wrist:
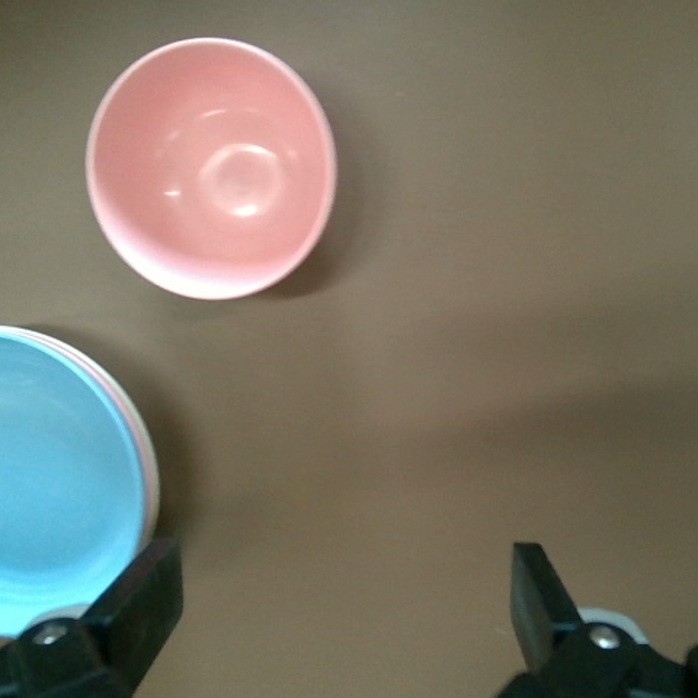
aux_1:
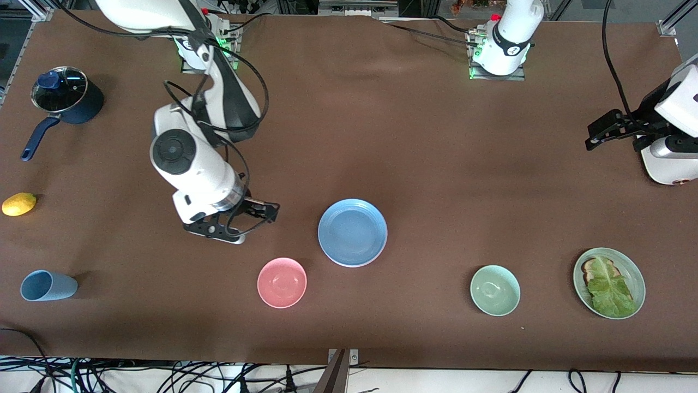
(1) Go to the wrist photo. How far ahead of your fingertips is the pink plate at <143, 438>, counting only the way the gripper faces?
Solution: That'd be 18.5 centimeters.
